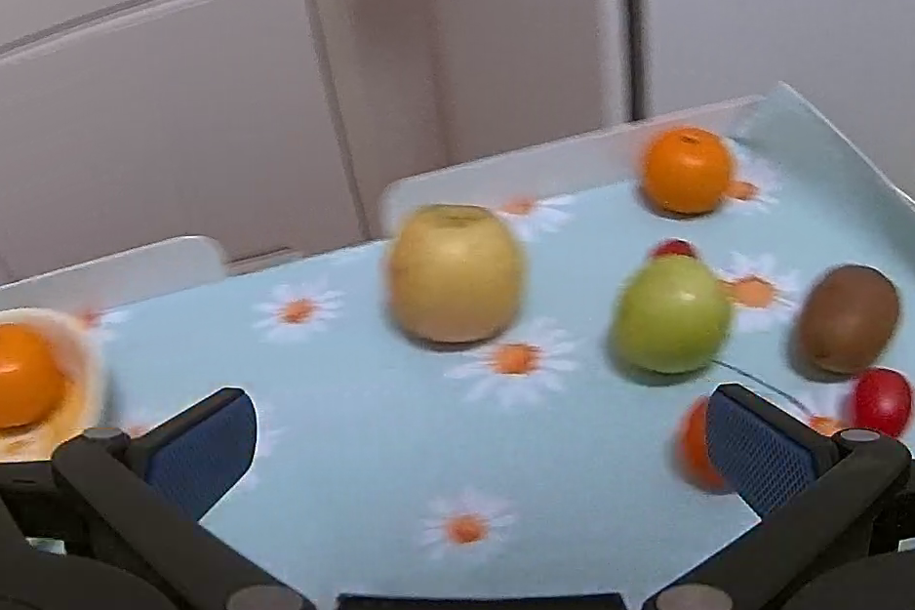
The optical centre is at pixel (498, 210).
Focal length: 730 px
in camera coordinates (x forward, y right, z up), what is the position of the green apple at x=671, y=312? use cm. 31.5, 8.4, -3.8
